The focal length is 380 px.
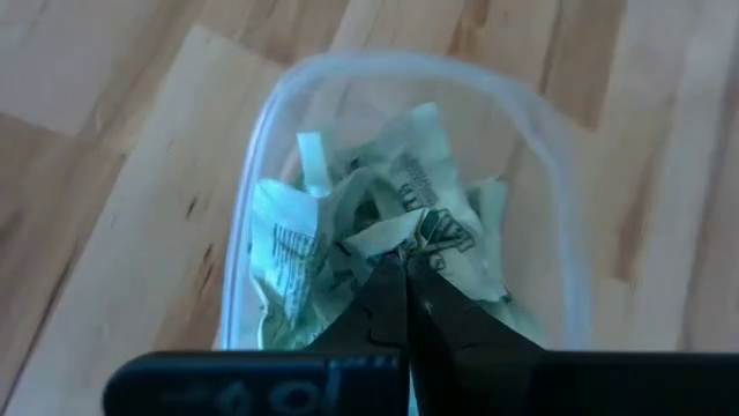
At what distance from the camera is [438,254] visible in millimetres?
104

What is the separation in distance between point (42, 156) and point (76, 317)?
0.154 feet

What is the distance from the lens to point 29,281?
0.10 meters

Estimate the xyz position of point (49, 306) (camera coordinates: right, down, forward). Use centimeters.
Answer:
(-9.1, 2.7, 10.4)

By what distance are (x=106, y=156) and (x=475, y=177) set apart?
13.1 cm

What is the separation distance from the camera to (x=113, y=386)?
36mm

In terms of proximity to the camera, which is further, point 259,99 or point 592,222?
point 592,222

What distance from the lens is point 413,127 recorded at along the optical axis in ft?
0.34

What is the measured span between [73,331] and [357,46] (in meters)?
0.13

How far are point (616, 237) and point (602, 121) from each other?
58 mm

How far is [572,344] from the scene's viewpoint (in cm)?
17.1

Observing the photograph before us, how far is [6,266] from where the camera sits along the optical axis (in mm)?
102

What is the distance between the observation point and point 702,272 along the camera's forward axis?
20.6cm

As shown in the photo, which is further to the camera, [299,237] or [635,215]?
[635,215]

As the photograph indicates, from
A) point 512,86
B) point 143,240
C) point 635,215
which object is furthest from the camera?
point 635,215

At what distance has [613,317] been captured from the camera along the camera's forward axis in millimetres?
181

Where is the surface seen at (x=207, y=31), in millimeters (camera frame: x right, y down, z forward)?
(-55, -60, 124)
